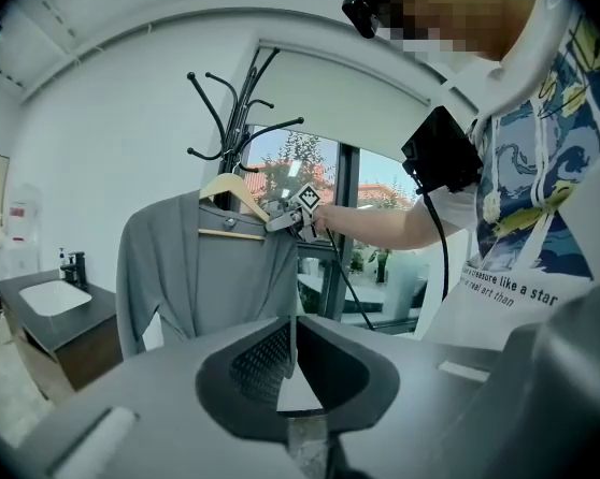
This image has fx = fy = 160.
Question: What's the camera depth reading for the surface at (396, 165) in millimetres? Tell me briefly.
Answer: 1070 mm from the camera.

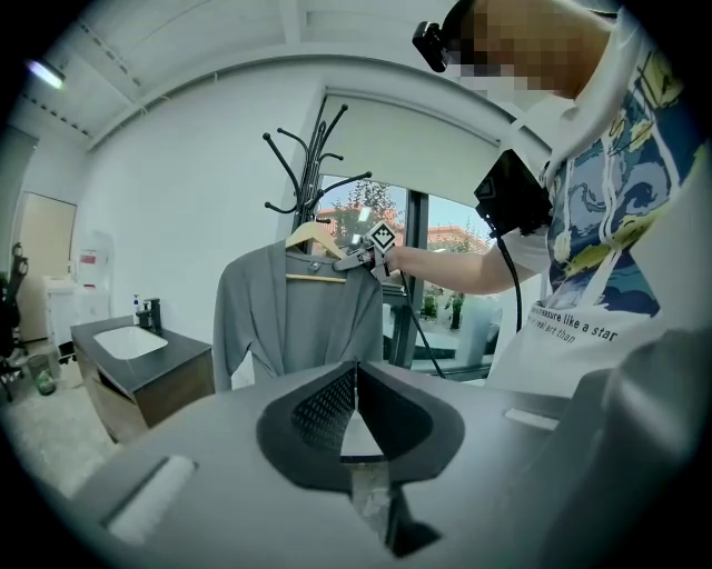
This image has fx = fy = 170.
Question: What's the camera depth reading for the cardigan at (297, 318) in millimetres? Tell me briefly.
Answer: 439 mm from the camera.

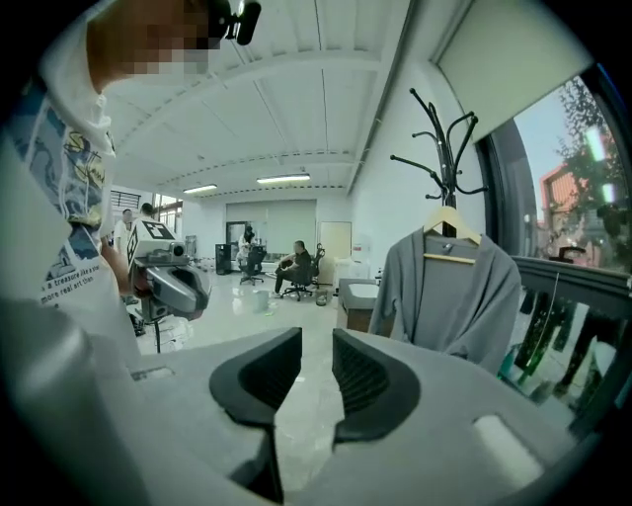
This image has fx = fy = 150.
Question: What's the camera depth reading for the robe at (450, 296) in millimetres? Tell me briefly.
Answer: 324 mm from the camera.

